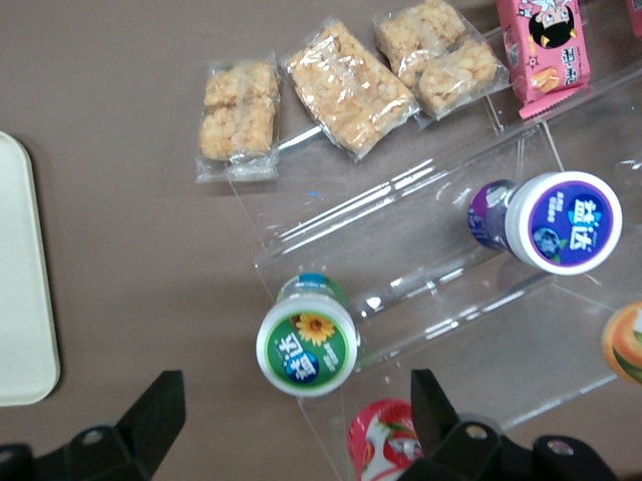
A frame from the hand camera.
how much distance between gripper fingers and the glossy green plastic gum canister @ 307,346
roughly 5.0 cm
